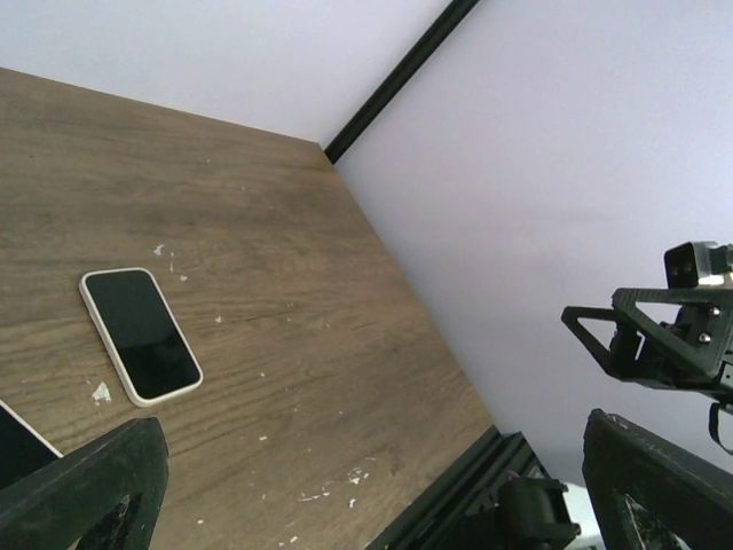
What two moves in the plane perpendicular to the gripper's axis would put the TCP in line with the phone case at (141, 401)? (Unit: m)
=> left 0.215, then down 0.207
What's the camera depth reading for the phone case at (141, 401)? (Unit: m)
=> 0.416
